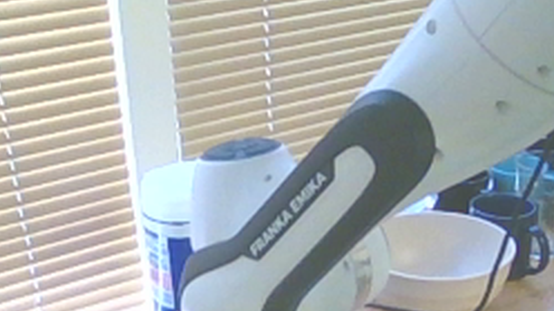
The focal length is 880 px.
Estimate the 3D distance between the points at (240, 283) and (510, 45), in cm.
23.6
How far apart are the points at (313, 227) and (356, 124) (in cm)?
7.3
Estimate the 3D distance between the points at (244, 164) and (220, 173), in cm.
2.2
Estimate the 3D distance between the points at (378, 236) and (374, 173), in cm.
17.7
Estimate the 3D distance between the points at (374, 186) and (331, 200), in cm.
3.1
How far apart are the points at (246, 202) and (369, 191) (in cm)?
19.5
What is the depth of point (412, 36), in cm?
53.1
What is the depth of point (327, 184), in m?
0.542
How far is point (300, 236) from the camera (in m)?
0.564
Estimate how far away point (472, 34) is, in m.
0.497
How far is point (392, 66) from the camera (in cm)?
53.2
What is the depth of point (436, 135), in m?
0.511
